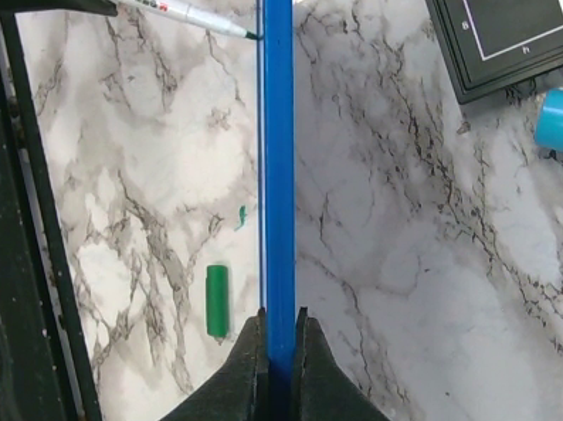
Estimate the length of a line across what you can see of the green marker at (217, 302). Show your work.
True size ≈ 4.3 cm
Edges: (217, 265), (217, 338)
Apparent size = 338 - 265 = 73 px
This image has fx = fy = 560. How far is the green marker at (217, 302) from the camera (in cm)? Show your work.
Depth = focal length * true size / apparent size = 560 * 4.3 / 73 = 33.0 cm
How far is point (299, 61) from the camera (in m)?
0.30
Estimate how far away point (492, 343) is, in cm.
27.5
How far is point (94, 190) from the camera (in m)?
0.37
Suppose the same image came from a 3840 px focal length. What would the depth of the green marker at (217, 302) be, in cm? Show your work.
Depth = focal length * true size / apparent size = 3840 * 4.3 / 73 = 226.2 cm
